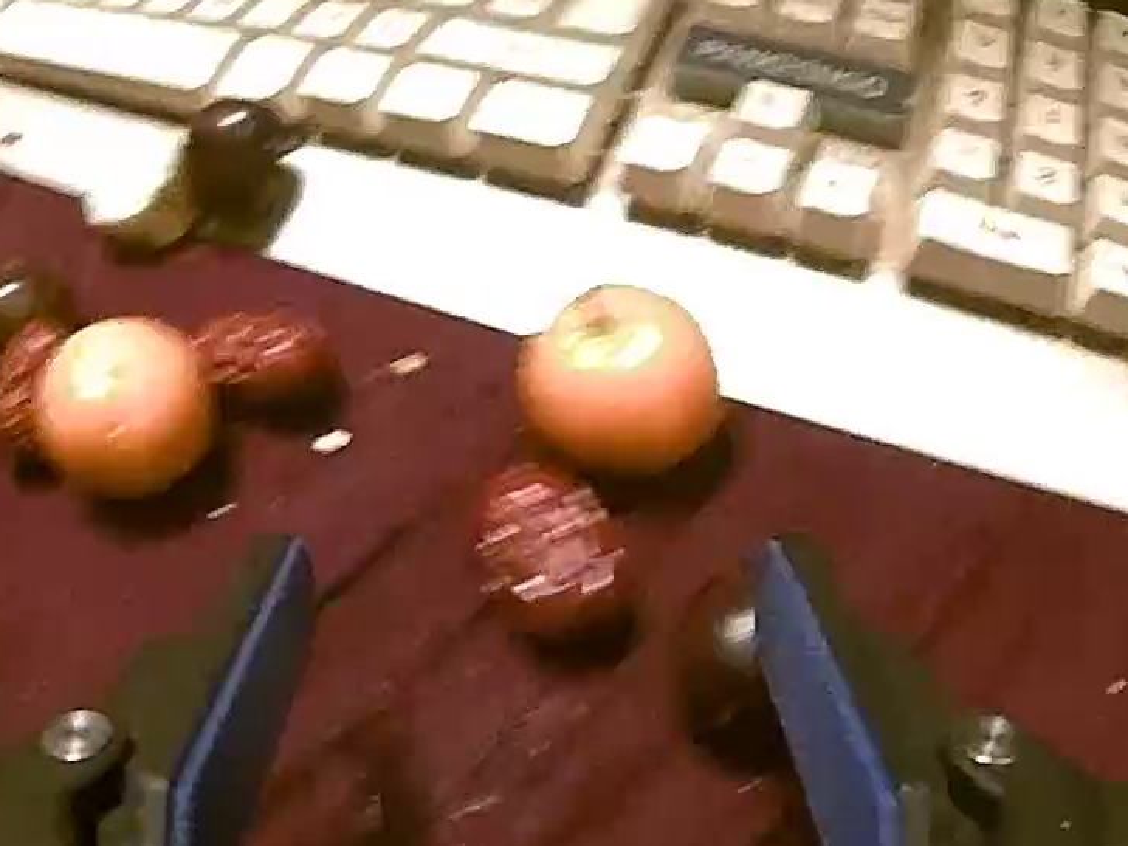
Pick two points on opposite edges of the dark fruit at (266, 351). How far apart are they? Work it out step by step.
Physical span ≈ 2.0 cm
Endpoints: (261, 310), (274, 409)
Apparent span = √((274 − 261)² + (409 − 310)²) = 100 px
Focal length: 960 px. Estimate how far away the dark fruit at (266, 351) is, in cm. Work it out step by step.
Distance = focal length × physical span / apparent span = 960 × 2.0 / 100 = 19.2 cm
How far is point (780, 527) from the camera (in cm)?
16.3
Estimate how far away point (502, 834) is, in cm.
13.0
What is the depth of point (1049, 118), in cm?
18.9
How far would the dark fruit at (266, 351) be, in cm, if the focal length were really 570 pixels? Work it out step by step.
Distance = focal length × physical span / apparent span = 570 × 2.0 / 100 = 11.4 cm
